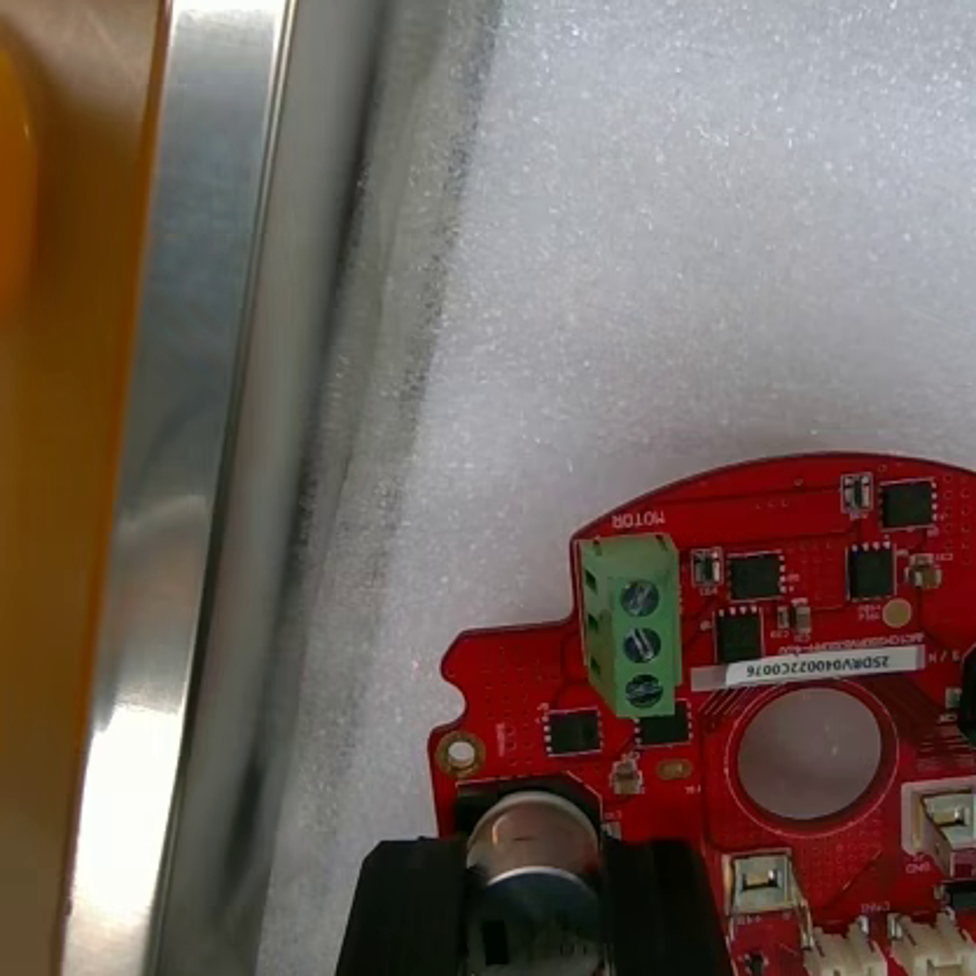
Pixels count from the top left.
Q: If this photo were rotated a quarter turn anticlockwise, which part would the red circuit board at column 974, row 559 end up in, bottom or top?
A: top
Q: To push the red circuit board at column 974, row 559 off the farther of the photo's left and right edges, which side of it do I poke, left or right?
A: right
